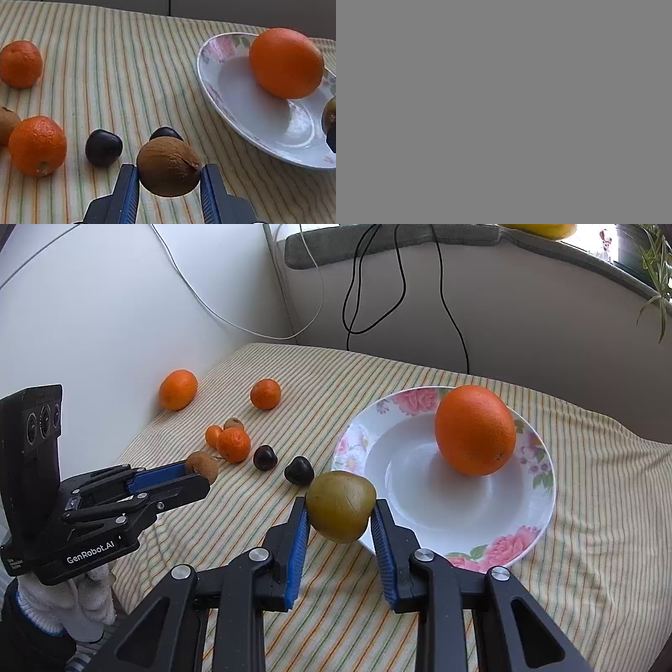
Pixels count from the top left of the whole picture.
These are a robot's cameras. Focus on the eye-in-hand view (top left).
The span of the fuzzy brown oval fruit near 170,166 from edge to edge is 0.026m.
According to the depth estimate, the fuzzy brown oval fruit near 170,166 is 0.113m from the camera.
